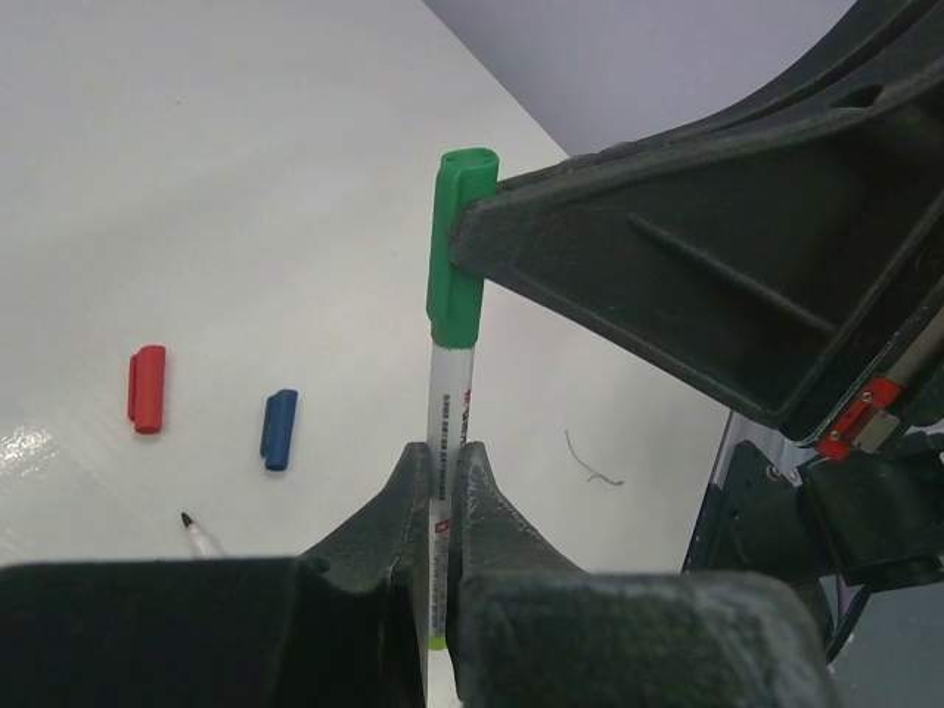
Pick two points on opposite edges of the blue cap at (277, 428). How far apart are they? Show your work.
True span: about 4.1 cm
Edge pixels: (272, 469), (283, 390)
Apparent span = sqrt((283 - 272)^2 + (469 - 390)^2) = 80 px
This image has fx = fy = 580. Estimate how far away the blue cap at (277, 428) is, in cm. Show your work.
Distance = focal length * true span / apparent span = 580 * 4.1 / 80 = 29.7 cm
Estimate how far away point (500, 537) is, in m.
0.087
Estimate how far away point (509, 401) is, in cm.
39.0
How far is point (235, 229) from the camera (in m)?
0.334
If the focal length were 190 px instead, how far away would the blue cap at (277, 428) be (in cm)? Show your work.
Distance = focal length * true span / apparent span = 190 * 4.1 / 80 = 9.7 cm
